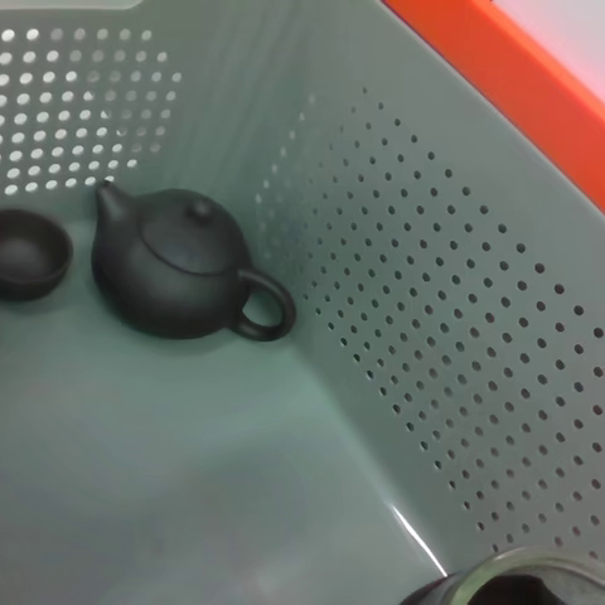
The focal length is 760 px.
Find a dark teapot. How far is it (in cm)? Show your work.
Position in the image: (172, 265)
Edges: (93, 254), (263, 273)
Size in pixels = √((263 − 93)² + (273 − 254)²) = 171 px
Actual size ≈ 8.5 cm
Distance = focal length × actual size / size in pixels = 760 × 8.5 / 171 = 37.8 cm
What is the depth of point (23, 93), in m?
0.32
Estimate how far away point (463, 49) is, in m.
0.29
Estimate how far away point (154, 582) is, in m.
0.31
